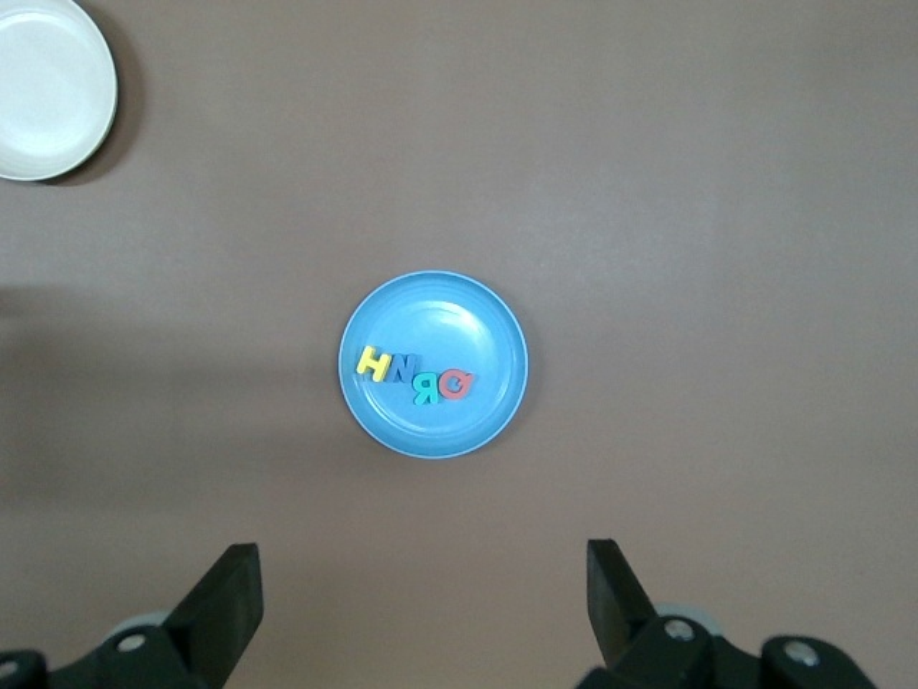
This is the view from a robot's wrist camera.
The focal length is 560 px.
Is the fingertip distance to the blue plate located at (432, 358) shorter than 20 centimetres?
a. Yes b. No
b.
